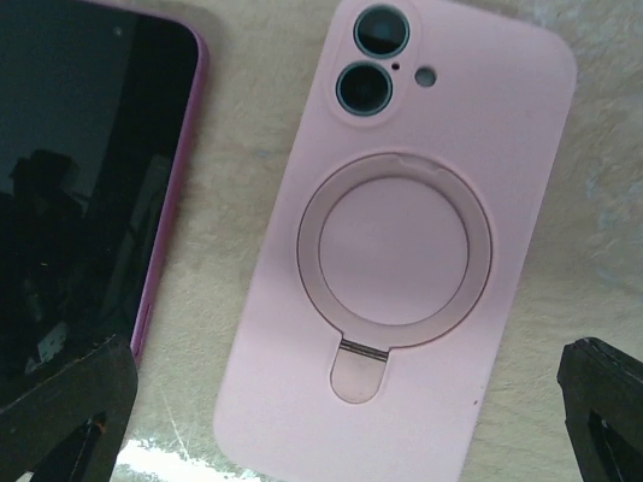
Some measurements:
| left/right shift for the phone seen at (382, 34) | right by 10 mm |
| fingertip distance (the dark-screened handset) | 107 mm |
| gripper-frame vertical shift to the phone | up by 55 mm |
| gripper advance to level with the phone | 75 mm |
